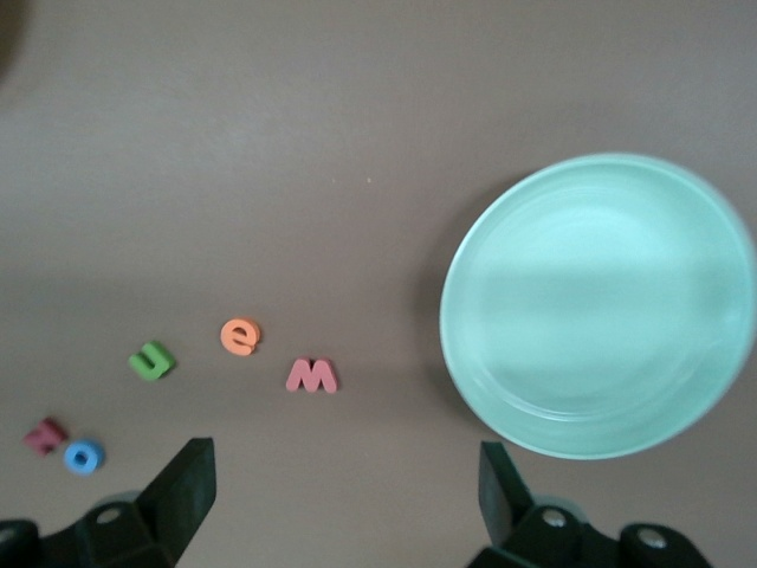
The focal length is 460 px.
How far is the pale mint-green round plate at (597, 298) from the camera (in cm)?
30.6
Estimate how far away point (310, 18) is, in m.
0.29
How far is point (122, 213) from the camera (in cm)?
31.5
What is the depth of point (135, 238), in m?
0.32
